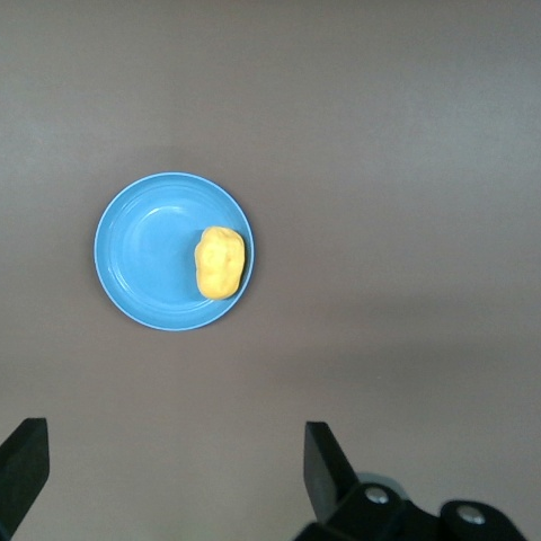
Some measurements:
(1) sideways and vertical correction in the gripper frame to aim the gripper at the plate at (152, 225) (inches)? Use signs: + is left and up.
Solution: [2.3, 2.9]
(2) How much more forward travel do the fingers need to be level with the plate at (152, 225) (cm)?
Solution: 40.7
